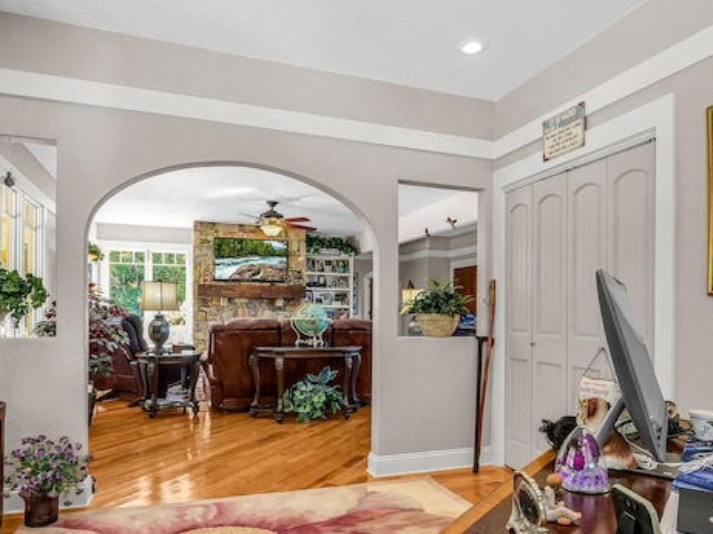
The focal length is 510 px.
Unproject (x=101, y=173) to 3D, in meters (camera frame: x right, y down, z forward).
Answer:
(-1.43, -0.52, 3.00)

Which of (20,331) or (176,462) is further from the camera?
(20,331)

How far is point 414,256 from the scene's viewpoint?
933 cm

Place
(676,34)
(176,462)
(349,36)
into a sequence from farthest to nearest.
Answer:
(176,462)
(349,36)
(676,34)

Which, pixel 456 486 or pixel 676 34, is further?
pixel 456 486

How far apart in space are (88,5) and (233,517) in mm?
2796

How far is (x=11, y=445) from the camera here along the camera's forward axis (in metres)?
2.77

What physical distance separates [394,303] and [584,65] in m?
1.85

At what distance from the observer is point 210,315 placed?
8.84 m

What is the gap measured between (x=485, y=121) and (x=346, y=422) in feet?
9.97

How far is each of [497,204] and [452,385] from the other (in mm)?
1348

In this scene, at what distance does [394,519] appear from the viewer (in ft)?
8.52

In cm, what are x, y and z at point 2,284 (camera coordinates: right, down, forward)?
(-185, 10, 278)

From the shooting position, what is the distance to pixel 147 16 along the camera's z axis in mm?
2956

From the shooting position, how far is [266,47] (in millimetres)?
3243

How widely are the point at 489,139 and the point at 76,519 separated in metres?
3.52

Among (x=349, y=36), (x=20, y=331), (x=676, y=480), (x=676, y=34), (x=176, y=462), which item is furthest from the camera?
(x=20, y=331)

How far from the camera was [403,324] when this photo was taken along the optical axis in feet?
31.7

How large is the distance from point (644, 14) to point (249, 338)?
429cm

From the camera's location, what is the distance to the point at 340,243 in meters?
10.1

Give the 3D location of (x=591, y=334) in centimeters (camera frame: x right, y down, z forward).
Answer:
(136, 39, 288)

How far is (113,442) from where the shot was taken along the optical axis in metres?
4.22

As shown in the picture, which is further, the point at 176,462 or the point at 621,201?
the point at 176,462
